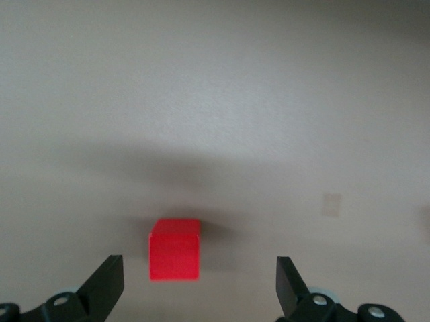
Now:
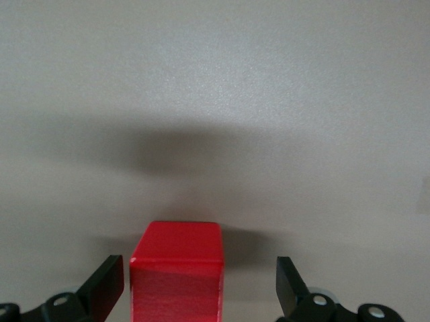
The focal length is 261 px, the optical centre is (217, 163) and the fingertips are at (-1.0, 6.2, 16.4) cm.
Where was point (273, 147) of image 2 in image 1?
[241, 170]
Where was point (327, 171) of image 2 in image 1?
[273, 187]
